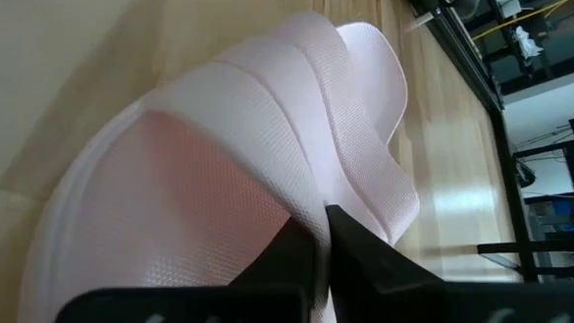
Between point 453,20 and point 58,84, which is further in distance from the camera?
point 453,20

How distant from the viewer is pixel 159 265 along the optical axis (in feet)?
0.351

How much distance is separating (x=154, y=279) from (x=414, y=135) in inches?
10.61

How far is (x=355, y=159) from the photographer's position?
0.127m

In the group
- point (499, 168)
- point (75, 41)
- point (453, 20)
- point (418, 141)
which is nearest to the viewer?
point (75, 41)

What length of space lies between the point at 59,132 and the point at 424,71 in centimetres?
37.8

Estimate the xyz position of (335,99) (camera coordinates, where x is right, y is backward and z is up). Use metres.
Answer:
(0.018, -0.121, 0.024)

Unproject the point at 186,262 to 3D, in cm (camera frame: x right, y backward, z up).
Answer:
(-3.6, -11.3, -3.6)

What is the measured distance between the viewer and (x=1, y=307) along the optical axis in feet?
0.264

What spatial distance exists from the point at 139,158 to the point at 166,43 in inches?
2.18

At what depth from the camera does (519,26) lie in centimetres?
240.5

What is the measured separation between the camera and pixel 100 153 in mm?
101

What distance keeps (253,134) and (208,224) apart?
48 millimetres

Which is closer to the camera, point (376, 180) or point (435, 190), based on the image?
point (376, 180)

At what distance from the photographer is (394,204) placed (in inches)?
5.24

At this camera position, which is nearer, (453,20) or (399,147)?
(399,147)

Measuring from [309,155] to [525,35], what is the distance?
10.277 ft

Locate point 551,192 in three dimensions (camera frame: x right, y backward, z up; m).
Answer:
(2.714, -3.187, -0.322)

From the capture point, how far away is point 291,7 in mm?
208

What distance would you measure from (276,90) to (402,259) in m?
0.059

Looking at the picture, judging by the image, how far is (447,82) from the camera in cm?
44.2

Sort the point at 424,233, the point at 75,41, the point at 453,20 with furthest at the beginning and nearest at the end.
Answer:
the point at 453,20
the point at 424,233
the point at 75,41

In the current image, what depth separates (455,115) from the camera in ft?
1.413
